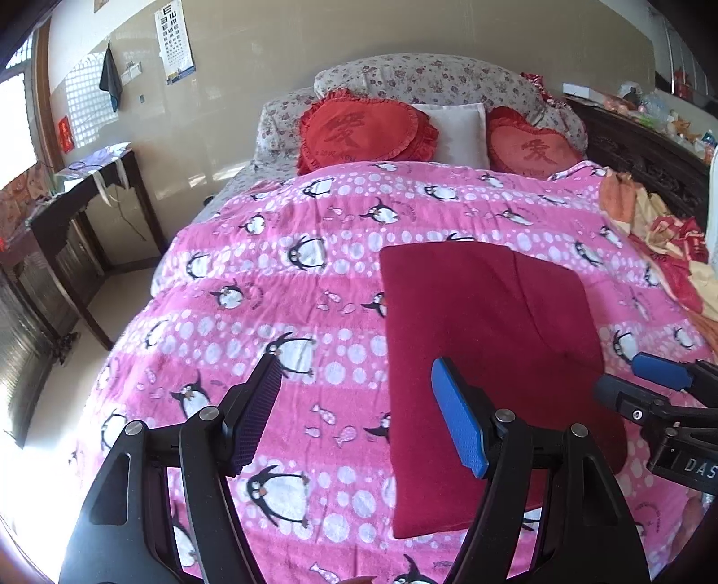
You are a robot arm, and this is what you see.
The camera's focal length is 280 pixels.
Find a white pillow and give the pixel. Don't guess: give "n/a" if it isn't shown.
462,130

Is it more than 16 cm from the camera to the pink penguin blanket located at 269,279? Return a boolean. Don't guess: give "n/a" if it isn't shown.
True

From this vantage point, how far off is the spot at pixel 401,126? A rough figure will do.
66 cm

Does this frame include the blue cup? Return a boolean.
False

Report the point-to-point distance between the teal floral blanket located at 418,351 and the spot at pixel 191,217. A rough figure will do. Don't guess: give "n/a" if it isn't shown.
n/a

